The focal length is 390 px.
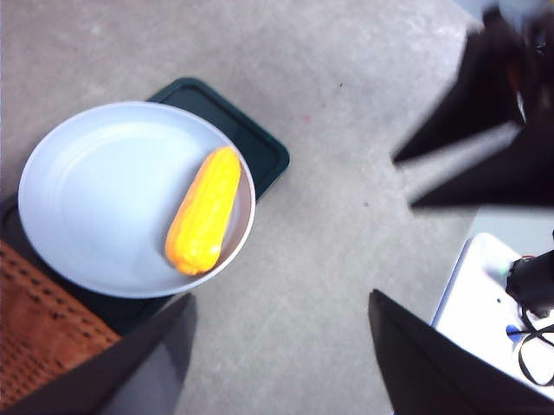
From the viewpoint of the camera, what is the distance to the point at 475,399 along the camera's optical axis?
0.223 feet

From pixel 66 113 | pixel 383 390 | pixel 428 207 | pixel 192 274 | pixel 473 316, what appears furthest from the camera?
pixel 473 316

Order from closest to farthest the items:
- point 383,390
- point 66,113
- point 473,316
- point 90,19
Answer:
point 383,390, point 66,113, point 473,316, point 90,19

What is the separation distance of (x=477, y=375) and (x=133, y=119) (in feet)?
1.330

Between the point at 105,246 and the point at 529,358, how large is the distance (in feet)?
1.523

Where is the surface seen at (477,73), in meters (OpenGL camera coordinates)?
(0.102, 0.071, -0.209)

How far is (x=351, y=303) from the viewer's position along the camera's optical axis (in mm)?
410

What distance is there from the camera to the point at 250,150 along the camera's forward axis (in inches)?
18.06

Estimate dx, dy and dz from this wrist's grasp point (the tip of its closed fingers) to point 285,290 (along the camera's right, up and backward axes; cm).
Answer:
(0.1, -5.4, -27.0)

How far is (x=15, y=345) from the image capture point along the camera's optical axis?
298 mm

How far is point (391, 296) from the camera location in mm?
429

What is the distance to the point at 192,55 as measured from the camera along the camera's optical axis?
1.645ft

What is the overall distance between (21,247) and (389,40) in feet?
1.936

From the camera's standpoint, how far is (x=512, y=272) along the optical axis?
48.1cm

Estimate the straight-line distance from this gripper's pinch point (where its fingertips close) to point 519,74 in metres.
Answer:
0.168

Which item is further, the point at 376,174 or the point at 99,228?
the point at 376,174

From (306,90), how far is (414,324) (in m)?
0.478

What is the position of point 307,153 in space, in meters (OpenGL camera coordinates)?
(0.030, 0.068, -0.486)

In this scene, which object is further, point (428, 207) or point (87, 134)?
point (87, 134)

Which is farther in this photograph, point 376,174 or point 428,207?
point 376,174

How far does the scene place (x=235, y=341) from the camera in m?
0.357

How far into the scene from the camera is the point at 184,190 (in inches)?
16.02

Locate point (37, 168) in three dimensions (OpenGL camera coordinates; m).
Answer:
(-0.218, 0.035, -0.350)

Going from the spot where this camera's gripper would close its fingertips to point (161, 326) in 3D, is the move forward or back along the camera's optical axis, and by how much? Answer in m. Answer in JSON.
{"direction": "back", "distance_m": 0.026}

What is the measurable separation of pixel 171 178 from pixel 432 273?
1.026 ft

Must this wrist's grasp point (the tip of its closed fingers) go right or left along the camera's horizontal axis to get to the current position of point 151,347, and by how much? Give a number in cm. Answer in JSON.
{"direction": "left", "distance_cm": 3.1}

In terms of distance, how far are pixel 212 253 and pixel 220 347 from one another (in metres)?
0.083
